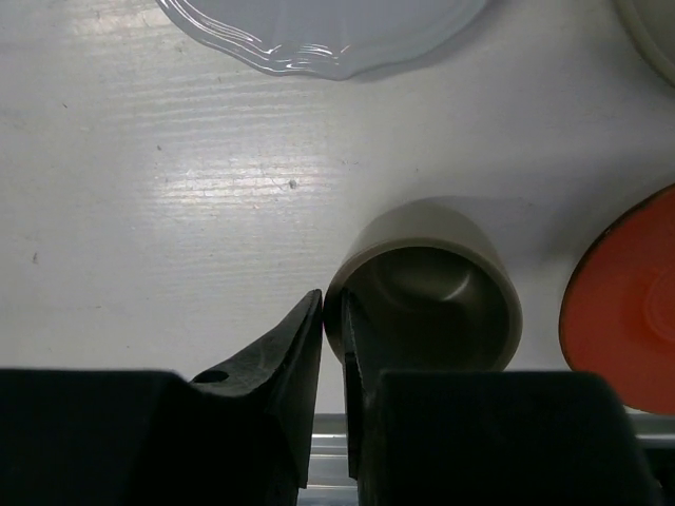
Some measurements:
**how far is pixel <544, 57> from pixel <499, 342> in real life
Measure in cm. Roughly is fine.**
approx. 11 cm

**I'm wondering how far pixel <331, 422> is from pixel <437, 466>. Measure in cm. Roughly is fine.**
approx. 23 cm

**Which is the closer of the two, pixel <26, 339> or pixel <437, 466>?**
pixel <437, 466>

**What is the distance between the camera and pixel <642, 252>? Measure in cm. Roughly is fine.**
approx. 16 cm

